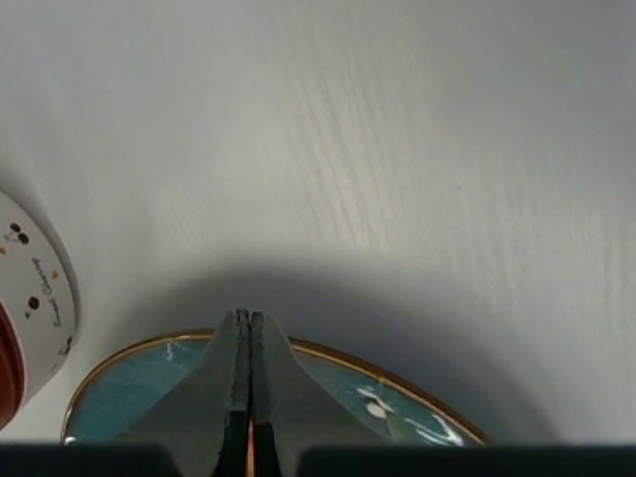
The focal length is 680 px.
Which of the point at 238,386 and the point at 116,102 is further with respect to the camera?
the point at 116,102

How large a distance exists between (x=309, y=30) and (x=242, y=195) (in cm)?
6.2

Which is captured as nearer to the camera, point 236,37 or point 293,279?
point 236,37

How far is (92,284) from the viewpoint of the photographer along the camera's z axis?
0.275m

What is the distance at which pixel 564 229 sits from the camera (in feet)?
0.661

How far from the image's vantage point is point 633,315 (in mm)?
207

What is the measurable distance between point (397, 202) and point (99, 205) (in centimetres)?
11.6

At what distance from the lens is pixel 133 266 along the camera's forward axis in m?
0.262

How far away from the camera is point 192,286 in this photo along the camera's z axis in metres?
0.257

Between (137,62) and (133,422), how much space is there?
0.165 m

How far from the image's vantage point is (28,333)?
25.3 cm

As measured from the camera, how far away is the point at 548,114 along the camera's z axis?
18.9 cm

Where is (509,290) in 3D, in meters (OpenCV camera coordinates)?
(0.059, 0.016, 0.216)

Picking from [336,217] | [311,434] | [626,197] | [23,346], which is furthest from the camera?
[23,346]

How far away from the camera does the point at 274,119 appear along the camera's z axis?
0.215 metres

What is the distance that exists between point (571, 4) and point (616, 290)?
8.3cm

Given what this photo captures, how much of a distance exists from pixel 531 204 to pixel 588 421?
0.079 m

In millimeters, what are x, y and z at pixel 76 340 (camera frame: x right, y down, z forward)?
(-108, 45, 293)

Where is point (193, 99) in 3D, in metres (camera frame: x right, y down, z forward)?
(-0.041, -0.046, 0.221)

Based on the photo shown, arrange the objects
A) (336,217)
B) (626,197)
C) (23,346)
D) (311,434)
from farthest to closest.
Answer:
(23,346)
(336,217)
(626,197)
(311,434)

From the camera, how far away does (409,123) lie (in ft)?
0.663

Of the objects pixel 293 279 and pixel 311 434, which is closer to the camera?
pixel 311 434

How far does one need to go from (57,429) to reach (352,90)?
0.772 ft
